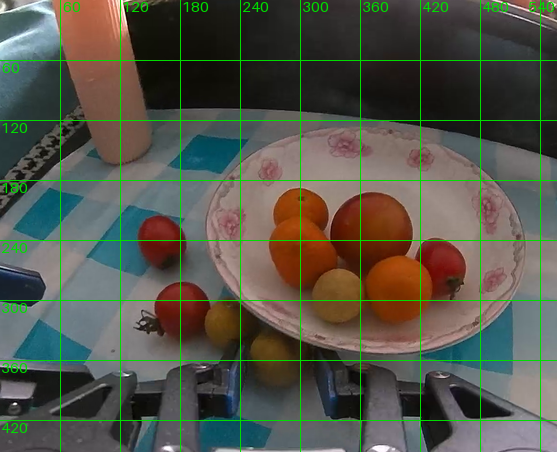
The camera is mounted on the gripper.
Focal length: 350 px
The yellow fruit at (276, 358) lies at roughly 0.146 m from the camera.
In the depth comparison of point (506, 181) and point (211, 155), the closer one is point (506, 181).
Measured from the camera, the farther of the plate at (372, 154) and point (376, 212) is the plate at (372, 154).
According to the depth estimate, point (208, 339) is 0.178 m from the camera.
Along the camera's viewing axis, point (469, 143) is 0.284 m out.
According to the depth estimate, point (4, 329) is 0.184 m from the camera.
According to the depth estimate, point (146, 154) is 0.327 m from the camera.
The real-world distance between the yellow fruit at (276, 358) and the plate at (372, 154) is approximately 0.174 m.
